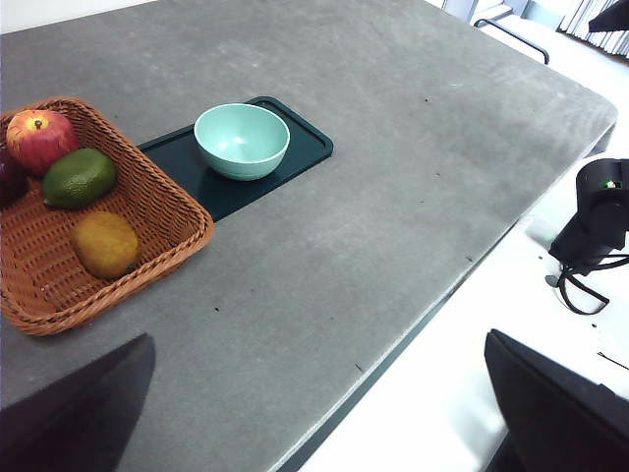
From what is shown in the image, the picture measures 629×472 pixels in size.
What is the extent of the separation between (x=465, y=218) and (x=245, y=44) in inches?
20.32

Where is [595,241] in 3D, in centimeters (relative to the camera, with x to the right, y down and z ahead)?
(32.7, 0.6, 53.7)

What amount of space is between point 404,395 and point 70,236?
0.365 meters

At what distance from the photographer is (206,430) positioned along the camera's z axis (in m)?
0.390

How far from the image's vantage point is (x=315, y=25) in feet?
3.022

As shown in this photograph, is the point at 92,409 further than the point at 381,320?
No

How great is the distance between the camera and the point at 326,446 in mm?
402

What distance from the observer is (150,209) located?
502mm

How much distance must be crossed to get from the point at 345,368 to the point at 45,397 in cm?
38.2

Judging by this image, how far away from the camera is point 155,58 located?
0.748 m

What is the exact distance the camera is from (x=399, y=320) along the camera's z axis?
49.6 centimetres

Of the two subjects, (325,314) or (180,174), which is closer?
(325,314)

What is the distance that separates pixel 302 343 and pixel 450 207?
30.6cm

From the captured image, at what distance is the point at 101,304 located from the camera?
38.7cm

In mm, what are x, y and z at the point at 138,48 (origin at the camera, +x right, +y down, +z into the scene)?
(-311, -318, 759)

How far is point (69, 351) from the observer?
414mm

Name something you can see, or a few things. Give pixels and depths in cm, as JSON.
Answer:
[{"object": "orange-brown fruit", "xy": [106, 245], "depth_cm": 43.0}, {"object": "brown wicker basket", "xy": [164, 218], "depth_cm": 49.2}]

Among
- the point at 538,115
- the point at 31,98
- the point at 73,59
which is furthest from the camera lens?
the point at 538,115
